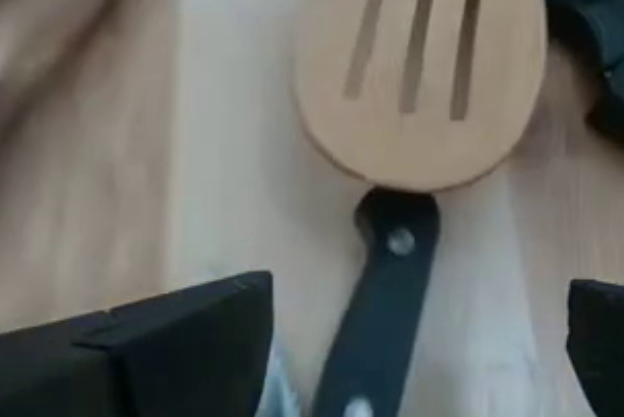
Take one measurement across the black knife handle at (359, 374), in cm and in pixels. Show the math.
Physical size ≈ 1.7 cm
Opposite edges: (326, 367), (404, 385)
Size in pixels = √((404 - 326)² + (385 - 367)²) = 80 px
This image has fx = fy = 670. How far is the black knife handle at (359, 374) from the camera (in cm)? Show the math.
Depth = focal length · physical size / size in pixels = 670 · 1.7 / 80 = 14.2 cm
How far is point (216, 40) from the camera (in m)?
0.182
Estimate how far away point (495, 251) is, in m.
0.162
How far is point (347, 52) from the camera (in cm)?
15.3
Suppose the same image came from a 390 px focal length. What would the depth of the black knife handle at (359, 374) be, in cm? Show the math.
Depth = focal length · physical size / size in pixels = 390 · 1.7 / 80 = 8.3 cm
